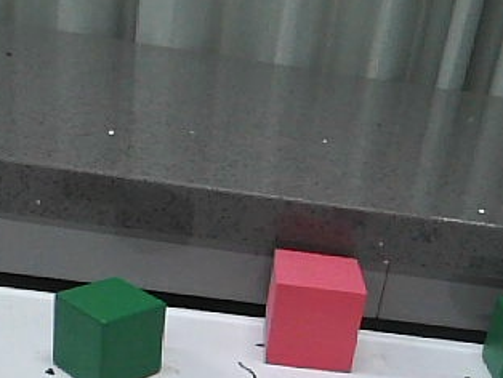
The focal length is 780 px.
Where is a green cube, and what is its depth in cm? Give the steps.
Pixel: (108, 324)
Opposite edges: (53, 332), (162, 338)
Apparent size = √((162 - 53)² + (338 - 332)²) = 109 px
Actual size ≈ 6.4 cm
Distance = focal length × actual size / apparent size = 780 × 6.4 / 109 = 45.8 cm
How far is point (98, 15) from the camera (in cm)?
111.7
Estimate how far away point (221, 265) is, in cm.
57.4
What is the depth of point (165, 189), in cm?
54.4
